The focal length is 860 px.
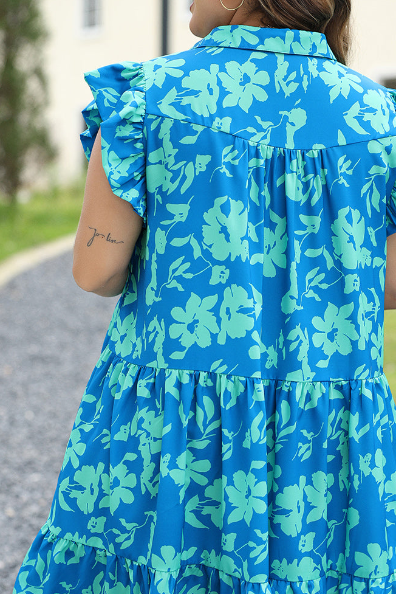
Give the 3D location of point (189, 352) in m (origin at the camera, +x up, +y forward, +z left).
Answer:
(-0.08, 1.29, 0.01)

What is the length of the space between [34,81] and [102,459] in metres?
10.1

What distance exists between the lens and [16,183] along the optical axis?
10783 mm

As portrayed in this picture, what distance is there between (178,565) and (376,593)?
0.31 m

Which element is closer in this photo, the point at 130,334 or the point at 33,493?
the point at 130,334

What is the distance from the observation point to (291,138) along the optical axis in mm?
1276

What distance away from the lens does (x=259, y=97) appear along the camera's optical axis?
127 cm

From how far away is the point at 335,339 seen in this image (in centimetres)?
133

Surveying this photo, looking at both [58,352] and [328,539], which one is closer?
[328,539]

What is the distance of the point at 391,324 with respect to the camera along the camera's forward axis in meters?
6.61

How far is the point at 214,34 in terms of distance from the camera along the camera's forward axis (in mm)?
1313

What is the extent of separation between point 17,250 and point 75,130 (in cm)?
1391

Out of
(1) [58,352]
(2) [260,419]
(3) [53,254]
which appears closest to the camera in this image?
(2) [260,419]

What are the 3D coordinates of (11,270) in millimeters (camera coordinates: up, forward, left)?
(244, 7958, 1704)

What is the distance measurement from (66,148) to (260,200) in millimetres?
21366

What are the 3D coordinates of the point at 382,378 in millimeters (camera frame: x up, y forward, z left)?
(-132, 1391, -299)

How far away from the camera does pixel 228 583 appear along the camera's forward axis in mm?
1289

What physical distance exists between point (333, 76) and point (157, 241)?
37cm

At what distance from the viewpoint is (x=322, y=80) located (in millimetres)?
1301

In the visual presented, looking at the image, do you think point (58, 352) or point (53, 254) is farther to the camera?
point (53, 254)

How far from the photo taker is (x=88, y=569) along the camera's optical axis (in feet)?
4.46

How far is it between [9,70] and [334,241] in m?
9.76

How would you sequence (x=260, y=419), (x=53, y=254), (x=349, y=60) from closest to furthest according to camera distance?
(x=260, y=419)
(x=349, y=60)
(x=53, y=254)
